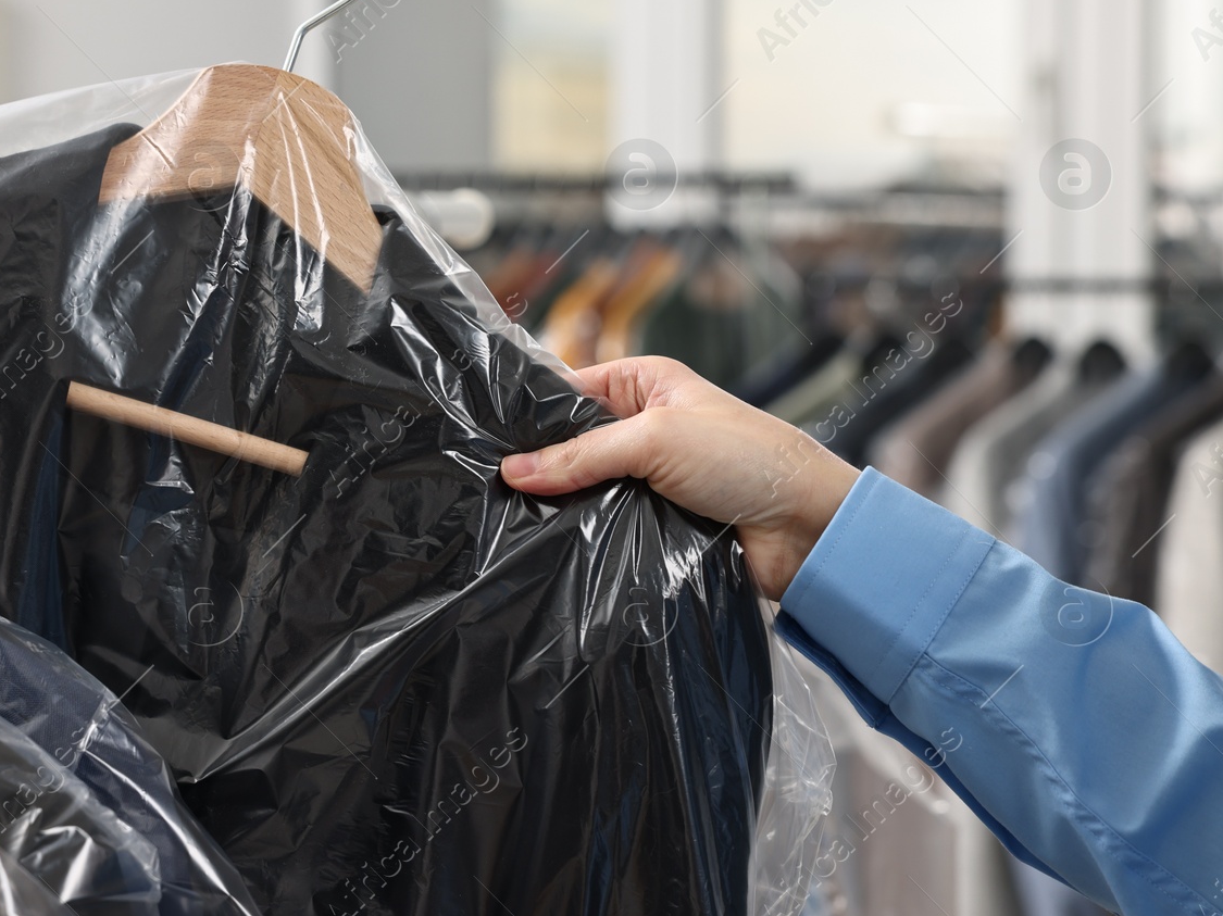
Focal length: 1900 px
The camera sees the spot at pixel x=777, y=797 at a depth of 800 millimetres.
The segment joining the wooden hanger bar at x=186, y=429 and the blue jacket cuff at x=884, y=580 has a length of 315 millimetres.
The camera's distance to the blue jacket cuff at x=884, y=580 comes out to 844 millimetres.
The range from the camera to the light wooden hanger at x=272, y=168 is 802 millimetres.
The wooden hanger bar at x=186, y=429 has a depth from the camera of 783 millimetres.
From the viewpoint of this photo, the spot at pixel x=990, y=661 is 847 millimetres away.
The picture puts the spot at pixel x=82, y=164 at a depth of 796 millimetres.
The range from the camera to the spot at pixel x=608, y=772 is 758 millimetres.
